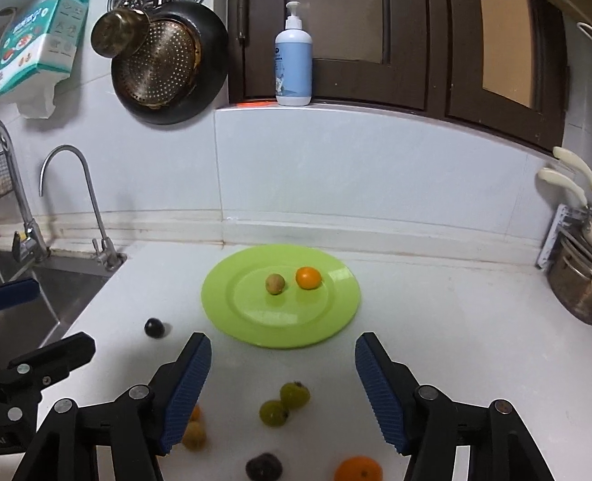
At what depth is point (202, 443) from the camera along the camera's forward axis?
194mm

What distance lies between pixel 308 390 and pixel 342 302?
0.143 metres

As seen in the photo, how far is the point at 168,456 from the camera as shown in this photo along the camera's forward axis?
180 mm

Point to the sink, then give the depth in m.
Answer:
(53,308), 0.341 m

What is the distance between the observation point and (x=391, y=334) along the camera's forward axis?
0.333 metres

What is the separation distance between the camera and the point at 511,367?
26.5cm

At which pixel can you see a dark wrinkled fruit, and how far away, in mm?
[263, 468], 167 mm

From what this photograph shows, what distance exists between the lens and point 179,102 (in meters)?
0.373

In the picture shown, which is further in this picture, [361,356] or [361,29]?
[361,29]

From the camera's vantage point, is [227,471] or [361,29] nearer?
[227,471]

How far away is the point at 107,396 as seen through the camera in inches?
8.78

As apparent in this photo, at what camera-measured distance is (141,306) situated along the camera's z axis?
1.179 feet

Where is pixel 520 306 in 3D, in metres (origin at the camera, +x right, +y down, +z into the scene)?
(0.407, 0.107, 0.372)

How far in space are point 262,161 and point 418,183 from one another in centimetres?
27.1

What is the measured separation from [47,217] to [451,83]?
0.991 metres

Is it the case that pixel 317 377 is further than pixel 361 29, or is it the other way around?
pixel 361 29

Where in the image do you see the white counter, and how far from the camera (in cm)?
(483, 322), 34.5 cm

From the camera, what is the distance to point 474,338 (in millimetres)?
319

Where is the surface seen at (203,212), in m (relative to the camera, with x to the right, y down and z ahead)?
(-0.174, -0.054, 0.508)

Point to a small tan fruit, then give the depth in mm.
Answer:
(276, 284), 381 mm

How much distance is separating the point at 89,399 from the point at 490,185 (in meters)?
0.704

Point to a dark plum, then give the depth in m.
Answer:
(153,327), 0.300 m
